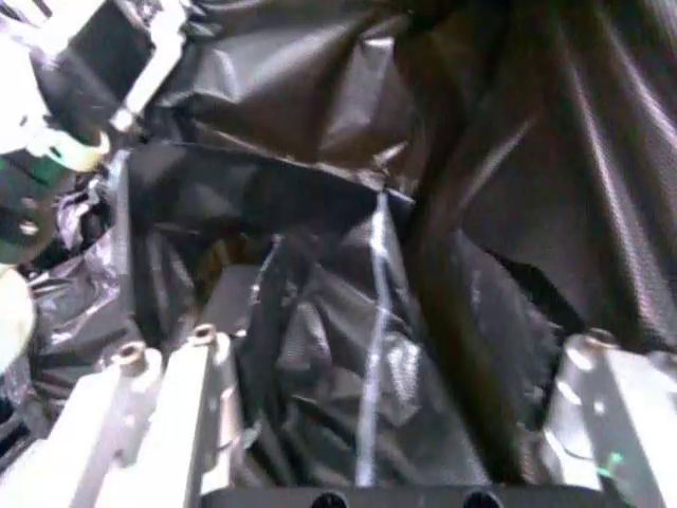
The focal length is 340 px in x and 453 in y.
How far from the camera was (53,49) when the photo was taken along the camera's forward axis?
0.140 meters

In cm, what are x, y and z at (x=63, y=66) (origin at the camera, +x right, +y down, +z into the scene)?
(-11.4, -6.1, 14.4)

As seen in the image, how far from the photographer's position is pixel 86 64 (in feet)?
0.483

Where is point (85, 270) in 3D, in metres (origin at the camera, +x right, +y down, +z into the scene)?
(-0.549, 0.018, 0.759)

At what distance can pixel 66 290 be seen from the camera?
28.81 inches

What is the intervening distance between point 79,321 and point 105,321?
4.8 centimetres

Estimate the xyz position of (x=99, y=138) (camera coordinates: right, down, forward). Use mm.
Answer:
(-119, -46, 175)

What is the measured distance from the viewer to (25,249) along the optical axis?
0.185 metres

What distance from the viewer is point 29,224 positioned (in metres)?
0.178

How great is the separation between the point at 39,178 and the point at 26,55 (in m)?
0.044

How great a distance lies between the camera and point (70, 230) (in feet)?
2.950

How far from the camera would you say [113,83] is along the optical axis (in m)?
0.158

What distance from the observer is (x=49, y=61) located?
0.145 metres

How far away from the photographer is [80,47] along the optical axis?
0.144 metres

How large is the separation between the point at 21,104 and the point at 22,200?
3.9 cm

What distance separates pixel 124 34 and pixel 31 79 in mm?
42

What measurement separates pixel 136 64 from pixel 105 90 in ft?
0.058
